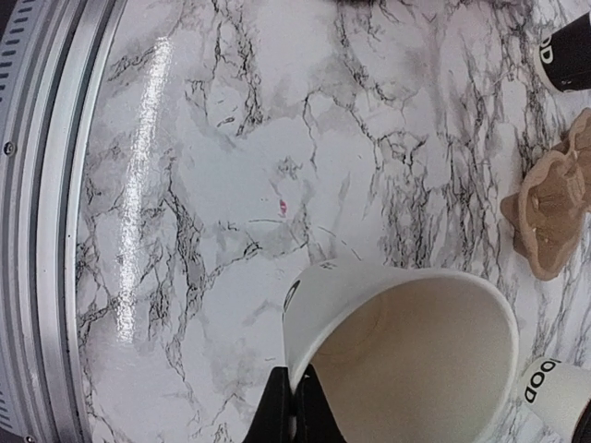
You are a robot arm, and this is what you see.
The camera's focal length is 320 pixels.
Give me the range from the camera to pixel (170, 114). Give it in mm. Tell me briefly.

From the lens, pixel (170, 114) is about 201 millimeters away.

Estimate the true distance between pixel (525, 317) and pixel (200, 254). Give it in mm. Tell me briefly.

A straight line from pixel (525, 317) to pixel (200, 254) would be 330 millimeters long.

farther from camera: pixel (525, 317) than pixel (222, 376)? (yes/no)

Yes

Pixel (447, 164) — depth (mm)? Tell me briefly.

The z-distance from the camera to pixel (447, 164) is 237 millimeters.

